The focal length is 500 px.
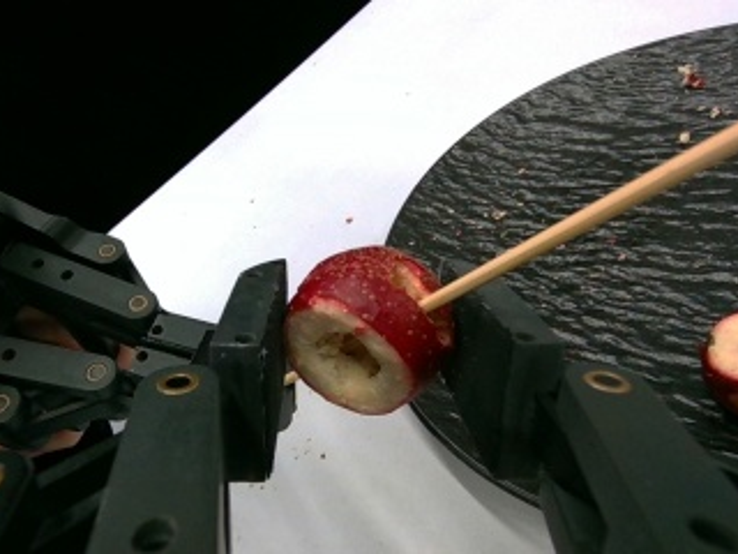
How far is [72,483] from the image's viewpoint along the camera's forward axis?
0.061 metres

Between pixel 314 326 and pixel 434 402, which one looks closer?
pixel 314 326

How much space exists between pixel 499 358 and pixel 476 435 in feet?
0.051

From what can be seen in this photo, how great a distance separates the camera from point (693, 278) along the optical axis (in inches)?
6.80

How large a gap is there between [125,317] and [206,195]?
0.323m

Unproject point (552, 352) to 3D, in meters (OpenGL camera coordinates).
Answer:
(0.026, -0.011, -0.074)

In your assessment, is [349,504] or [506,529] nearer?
[506,529]

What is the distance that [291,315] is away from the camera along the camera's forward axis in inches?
3.54

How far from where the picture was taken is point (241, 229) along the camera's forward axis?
0.359 metres

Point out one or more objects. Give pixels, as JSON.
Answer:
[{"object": "skewer", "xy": [630, 192]}]

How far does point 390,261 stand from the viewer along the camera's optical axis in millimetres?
91

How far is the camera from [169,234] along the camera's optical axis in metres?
0.415

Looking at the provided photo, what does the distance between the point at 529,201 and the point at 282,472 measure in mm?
157

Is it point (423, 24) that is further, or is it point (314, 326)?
point (423, 24)

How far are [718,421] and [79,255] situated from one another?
0.594 ft

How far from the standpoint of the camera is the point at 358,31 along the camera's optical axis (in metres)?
0.502

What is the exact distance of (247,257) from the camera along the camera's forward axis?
32.9cm

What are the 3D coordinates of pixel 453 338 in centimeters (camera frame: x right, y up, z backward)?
(1.5, -1.1, -9.2)
